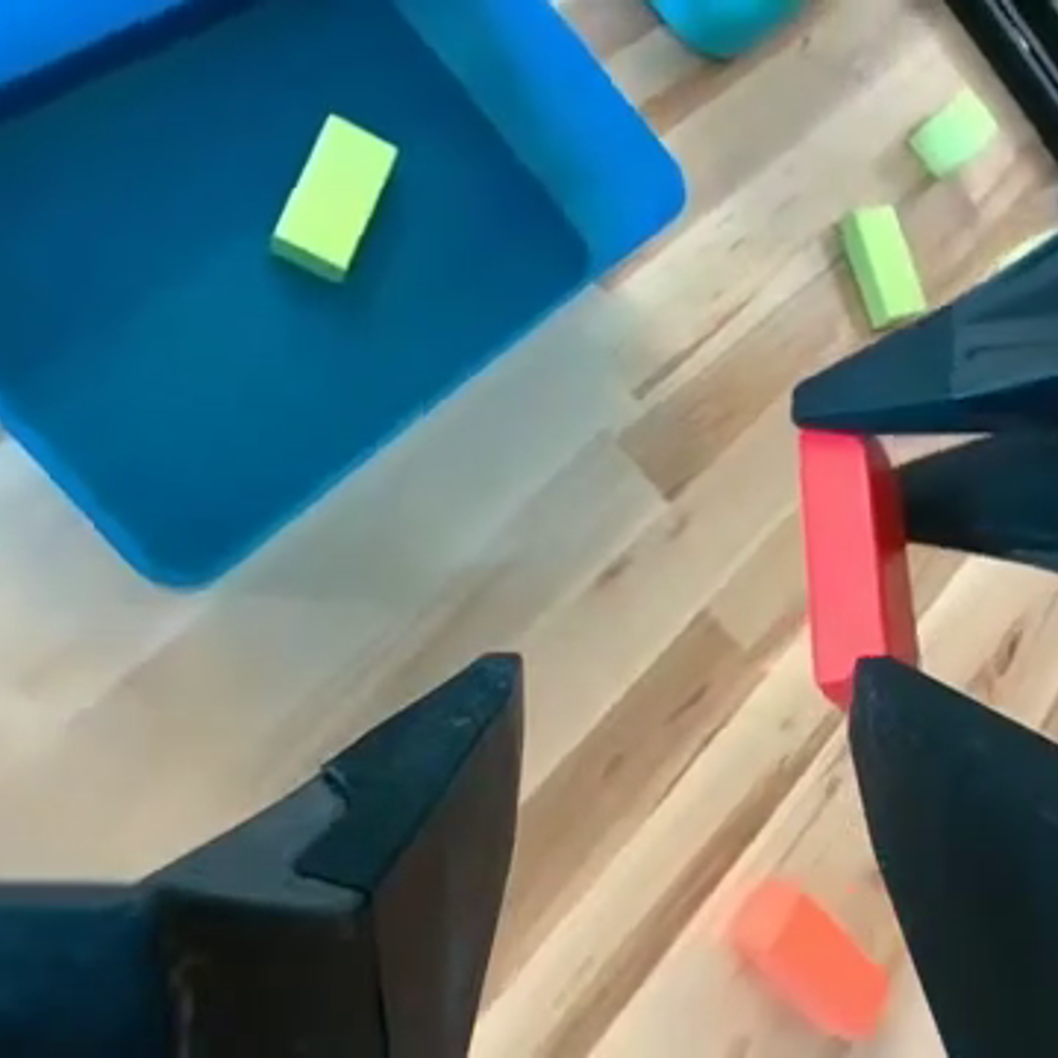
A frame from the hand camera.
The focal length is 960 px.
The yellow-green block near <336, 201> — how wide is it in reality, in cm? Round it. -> Roughly 3 cm.
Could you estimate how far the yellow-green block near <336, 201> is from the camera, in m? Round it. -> Estimated at 0.37 m.
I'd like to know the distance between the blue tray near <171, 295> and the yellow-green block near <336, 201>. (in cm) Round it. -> About 7 cm apart.
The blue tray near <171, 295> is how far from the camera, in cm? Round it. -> Roughly 35 cm.
